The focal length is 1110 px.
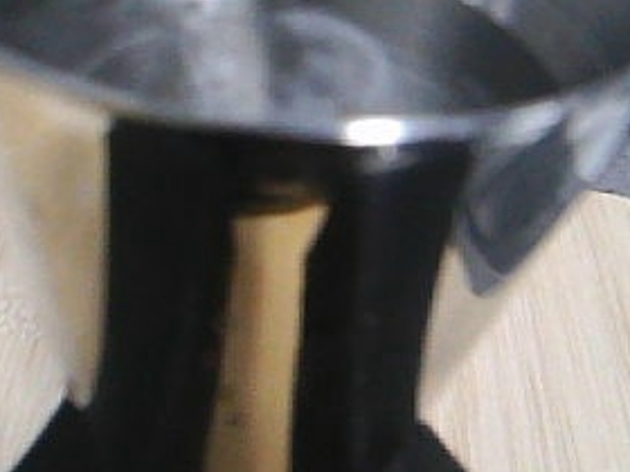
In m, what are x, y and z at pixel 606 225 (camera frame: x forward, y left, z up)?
(0.290, -0.074, 0.003)

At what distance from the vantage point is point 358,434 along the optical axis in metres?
0.08

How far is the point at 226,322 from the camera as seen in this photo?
0.06 meters

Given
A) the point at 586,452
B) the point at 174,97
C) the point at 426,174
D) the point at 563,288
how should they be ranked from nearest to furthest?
the point at 426,174, the point at 174,97, the point at 586,452, the point at 563,288

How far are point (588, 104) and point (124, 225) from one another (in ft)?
0.09

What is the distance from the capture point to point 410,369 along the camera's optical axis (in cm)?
7.3

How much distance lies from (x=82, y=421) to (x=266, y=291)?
0.03 m

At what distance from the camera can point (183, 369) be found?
0.07m

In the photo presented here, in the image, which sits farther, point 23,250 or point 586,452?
point 586,452

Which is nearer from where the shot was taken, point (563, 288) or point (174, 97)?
point (174, 97)

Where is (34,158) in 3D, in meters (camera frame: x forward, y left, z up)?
(0.061, 0.016, 0.004)

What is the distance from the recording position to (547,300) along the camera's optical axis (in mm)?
265

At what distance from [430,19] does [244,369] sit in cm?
4.9

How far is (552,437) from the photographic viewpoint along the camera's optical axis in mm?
236

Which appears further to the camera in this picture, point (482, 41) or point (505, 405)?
point (505, 405)

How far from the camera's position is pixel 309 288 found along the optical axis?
62mm

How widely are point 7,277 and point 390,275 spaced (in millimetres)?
190

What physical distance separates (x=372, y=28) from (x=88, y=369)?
47mm

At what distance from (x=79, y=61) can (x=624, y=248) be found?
213 millimetres

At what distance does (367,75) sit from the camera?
0.10 metres

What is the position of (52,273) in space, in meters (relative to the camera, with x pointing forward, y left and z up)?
(0.069, 0.016, -0.002)

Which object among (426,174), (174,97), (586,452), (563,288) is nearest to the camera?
(426,174)

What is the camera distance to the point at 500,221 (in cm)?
6.5
